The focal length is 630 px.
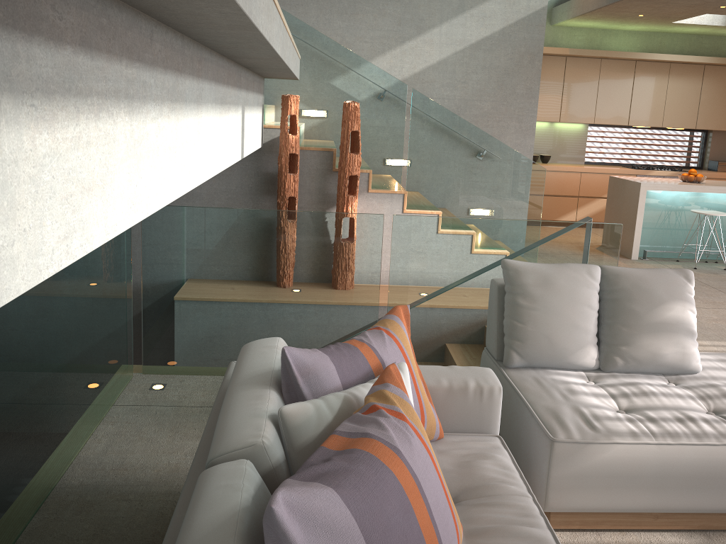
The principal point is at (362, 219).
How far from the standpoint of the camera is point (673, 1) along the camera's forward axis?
713cm

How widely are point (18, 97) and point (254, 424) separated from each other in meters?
0.92

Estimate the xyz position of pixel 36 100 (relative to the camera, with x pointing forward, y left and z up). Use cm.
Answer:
(110, 57, 21)

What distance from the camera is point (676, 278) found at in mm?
3002

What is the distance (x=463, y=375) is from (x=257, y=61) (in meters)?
2.00

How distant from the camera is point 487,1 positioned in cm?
668

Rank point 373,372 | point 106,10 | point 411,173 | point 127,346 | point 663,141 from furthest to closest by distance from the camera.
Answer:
point 663,141 → point 411,173 → point 127,346 → point 373,372 → point 106,10

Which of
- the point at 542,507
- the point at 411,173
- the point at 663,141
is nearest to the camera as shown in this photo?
the point at 542,507

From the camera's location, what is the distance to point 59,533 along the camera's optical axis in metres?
2.23

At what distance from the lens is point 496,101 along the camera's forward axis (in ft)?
22.6

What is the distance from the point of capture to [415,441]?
146cm

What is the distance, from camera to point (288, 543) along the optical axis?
1097 mm

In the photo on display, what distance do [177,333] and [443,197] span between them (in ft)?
9.51

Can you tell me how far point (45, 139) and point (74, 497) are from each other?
187 cm

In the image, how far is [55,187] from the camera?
1.19 metres

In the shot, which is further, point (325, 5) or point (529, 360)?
point (325, 5)

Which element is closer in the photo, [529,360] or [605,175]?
[529,360]

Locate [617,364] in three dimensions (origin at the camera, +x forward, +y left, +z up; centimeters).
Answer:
(293, -119, -68)

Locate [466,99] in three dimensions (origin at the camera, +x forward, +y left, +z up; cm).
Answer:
(685, -114, 131)

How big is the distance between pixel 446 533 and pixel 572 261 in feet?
8.07

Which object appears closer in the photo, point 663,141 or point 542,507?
point 542,507

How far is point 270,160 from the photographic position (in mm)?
5429

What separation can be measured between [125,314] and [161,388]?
45cm
